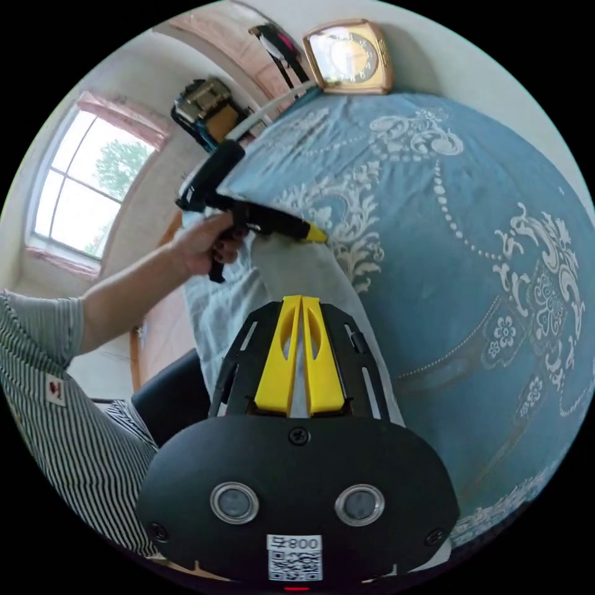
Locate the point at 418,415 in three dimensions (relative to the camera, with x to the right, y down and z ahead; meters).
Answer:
(0.163, 0.156, 0.175)

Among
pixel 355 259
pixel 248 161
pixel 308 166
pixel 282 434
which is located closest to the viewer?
pixel 282 434

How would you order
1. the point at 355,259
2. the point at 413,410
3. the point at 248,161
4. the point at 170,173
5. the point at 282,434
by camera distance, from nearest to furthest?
the point at 282,434, the point at 413,410, the point at 355,259, the point at 248,161, the point at 170,173

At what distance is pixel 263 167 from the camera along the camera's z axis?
0.499 m

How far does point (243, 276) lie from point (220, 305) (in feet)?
0.286

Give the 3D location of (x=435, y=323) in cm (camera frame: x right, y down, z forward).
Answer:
(18.6, 3.0, 19.6)

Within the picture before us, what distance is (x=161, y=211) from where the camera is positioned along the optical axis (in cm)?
231.3

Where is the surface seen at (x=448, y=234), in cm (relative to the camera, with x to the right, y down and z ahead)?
(23.4, -10.7, 20.3)

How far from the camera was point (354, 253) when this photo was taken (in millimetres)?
278

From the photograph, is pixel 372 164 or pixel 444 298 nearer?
pixel 444 298

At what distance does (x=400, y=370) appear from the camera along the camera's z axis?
20.6cm

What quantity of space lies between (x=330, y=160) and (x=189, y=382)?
679 millimetres

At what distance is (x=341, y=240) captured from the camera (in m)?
0.296

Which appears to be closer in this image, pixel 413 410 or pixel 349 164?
pixel 413 410

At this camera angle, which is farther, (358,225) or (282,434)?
(358,225)

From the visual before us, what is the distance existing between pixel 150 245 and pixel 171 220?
692mm

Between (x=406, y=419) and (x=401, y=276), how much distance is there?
209mm

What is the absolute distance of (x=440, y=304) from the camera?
197 millimetres

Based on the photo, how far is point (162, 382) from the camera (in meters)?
0.358

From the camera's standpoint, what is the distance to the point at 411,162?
0.819ft

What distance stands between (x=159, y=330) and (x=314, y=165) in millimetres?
3073

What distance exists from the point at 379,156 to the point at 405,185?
0.119 m

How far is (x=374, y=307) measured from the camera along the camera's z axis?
0.245 meters
